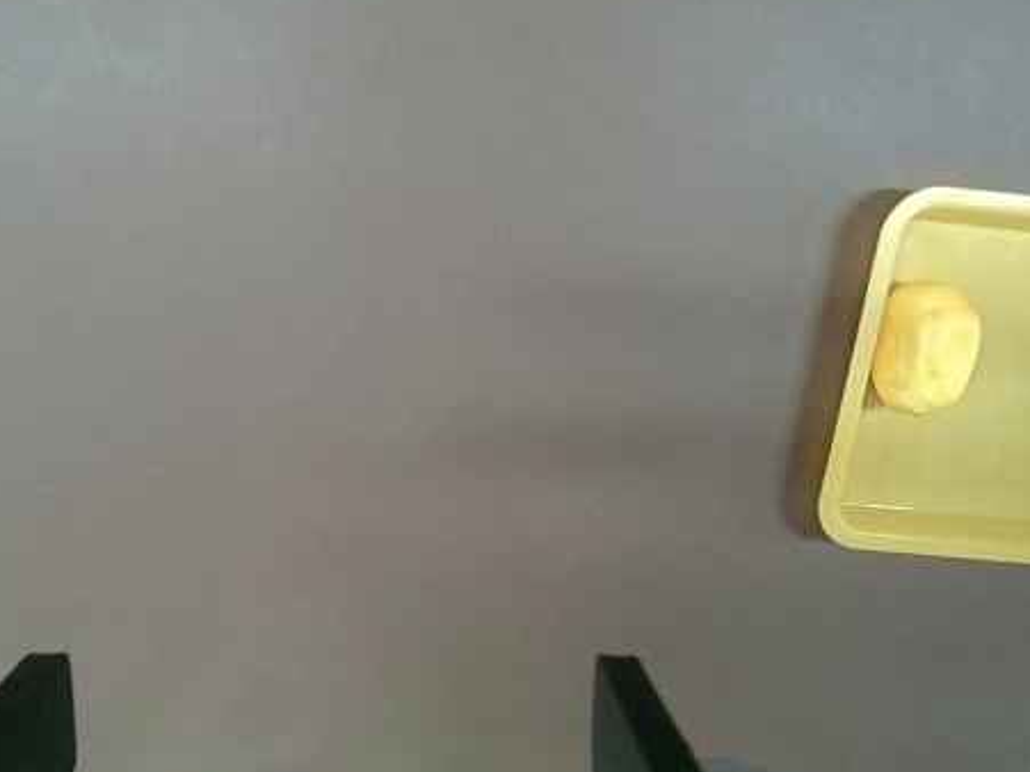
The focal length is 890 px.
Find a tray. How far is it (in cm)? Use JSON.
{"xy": [1001, 473], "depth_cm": 66.0}
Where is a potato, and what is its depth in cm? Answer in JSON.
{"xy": [923, 359], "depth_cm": 59.1}
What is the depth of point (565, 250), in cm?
62.0
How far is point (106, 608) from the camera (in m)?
0.690
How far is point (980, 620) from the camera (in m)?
0.683
